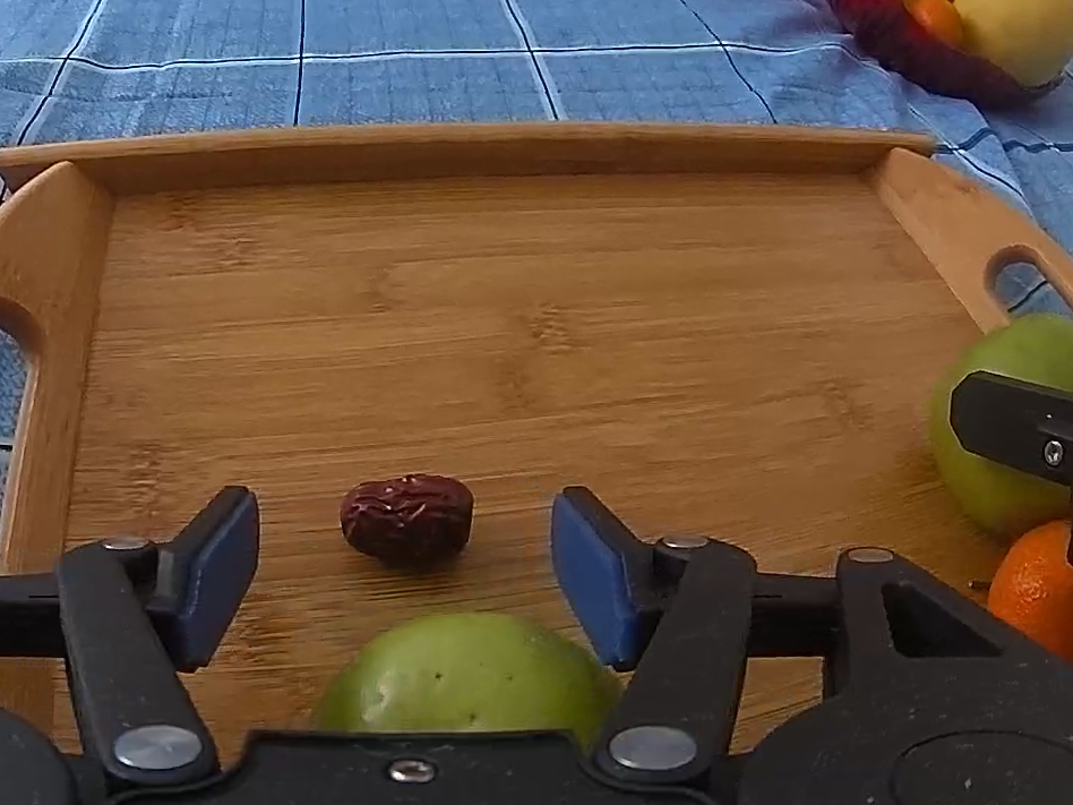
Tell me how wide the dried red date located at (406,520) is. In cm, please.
2.8
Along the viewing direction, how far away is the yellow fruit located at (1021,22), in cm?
38.0
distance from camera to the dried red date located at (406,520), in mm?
176
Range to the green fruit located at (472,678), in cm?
11.1
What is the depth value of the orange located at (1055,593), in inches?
5.7
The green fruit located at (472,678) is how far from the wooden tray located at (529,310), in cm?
14.8
